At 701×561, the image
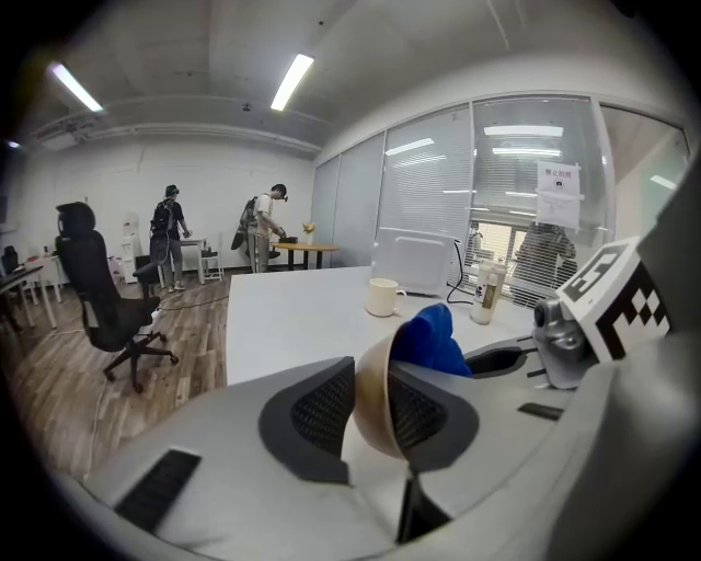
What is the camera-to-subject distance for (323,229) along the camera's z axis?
3040 mm

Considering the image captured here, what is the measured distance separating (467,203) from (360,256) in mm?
1446

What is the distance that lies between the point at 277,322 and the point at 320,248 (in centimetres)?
168.7

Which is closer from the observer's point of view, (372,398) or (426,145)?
(372,398)

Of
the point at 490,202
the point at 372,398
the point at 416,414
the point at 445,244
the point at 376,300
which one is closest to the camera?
the point at 416,414

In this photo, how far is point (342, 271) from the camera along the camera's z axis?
0.92 m

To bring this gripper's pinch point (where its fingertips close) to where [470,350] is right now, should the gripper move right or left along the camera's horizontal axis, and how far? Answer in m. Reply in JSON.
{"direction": "right", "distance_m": 0.243}

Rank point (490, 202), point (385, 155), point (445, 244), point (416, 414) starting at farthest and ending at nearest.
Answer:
point (385, 155) > point (490, 202) > point (445, 244) > point (416, 414)

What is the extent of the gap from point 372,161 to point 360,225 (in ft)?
3.03

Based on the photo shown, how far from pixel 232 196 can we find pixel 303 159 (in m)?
1.75

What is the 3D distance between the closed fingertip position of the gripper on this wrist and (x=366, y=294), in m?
0.51

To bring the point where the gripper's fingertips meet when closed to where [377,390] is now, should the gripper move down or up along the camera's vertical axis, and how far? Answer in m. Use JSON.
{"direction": "down", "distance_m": 0.019}

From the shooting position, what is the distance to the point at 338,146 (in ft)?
8.48

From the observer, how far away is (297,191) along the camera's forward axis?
3247 millimetres

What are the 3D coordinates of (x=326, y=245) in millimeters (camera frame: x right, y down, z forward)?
(-451, -413, 2205)

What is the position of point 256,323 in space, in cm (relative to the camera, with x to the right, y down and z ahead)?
(-24.1, 11.1, 34.1)

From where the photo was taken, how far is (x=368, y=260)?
216.8 centimetres

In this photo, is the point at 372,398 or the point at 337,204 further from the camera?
the point at 337,204

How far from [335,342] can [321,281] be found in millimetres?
409

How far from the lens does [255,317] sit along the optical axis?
1.203 ft

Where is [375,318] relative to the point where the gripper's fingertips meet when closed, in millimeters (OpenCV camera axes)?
(33, 62, 332)

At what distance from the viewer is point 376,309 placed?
17.80 inches

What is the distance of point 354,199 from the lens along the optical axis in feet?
7.70

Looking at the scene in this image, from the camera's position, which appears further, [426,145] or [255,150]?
[255,150]

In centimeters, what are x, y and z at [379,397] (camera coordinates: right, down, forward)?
(1.2, 7.5, 8.9)

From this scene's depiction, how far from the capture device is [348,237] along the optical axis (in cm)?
247.3

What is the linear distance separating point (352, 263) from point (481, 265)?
2051 mm
